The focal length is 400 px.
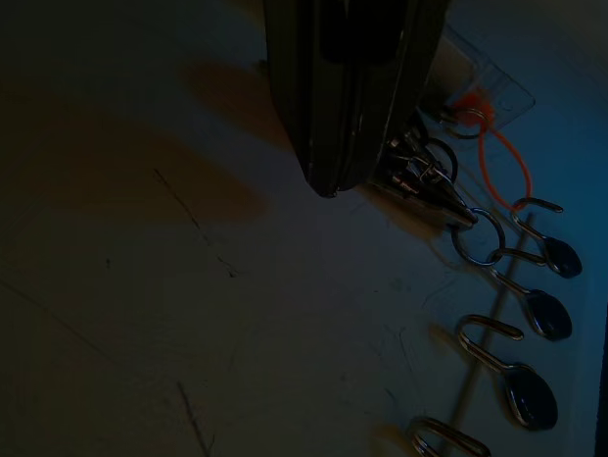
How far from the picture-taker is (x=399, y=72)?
0.235ft

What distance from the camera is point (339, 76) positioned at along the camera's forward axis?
7.1cm

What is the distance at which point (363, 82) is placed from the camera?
0.072 m

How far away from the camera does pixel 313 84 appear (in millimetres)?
72

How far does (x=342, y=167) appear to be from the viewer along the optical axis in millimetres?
89

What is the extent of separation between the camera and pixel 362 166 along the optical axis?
0.088m
